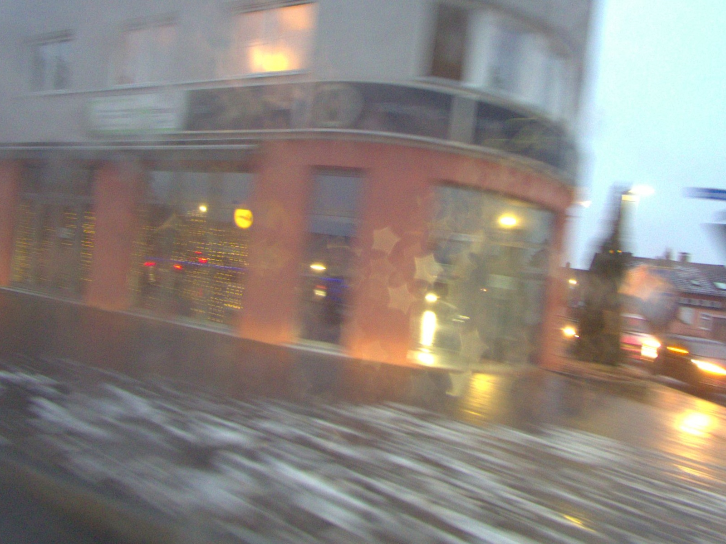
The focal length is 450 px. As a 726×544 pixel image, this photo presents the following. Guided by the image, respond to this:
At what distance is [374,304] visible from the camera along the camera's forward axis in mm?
6982

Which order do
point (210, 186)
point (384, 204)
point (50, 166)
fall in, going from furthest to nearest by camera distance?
1. point (50, 166)
2. point (210, 186)
3. point (384, 204)

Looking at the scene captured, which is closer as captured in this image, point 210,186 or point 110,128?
point 210,186

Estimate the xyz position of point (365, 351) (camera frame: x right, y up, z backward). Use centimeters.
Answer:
(5, -119, -696)

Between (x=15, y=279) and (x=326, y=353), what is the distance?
338 inches

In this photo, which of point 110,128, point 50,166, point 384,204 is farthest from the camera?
point 50,166

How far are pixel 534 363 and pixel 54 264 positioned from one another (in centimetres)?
1047

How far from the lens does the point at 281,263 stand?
745 centimetres

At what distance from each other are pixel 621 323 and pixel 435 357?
495 centimetres

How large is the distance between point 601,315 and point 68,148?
11659 mm

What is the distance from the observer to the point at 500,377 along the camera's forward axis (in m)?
7.33

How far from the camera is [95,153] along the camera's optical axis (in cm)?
916

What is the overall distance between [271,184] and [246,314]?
215cm

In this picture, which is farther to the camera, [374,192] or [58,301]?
[58,301]

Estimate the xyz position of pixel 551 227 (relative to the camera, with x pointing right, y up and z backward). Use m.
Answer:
(3.70, 0.83, -8.71)

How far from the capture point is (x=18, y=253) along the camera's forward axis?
1080cm

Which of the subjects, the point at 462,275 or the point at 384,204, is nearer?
the point at 384,204

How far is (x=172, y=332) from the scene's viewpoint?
785 centimetres

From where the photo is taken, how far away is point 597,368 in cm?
882

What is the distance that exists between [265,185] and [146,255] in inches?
131

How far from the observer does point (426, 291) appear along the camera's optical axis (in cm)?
699

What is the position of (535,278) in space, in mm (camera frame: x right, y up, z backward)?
(3369, -119, -8620)

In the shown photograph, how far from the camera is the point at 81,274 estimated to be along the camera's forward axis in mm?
9960
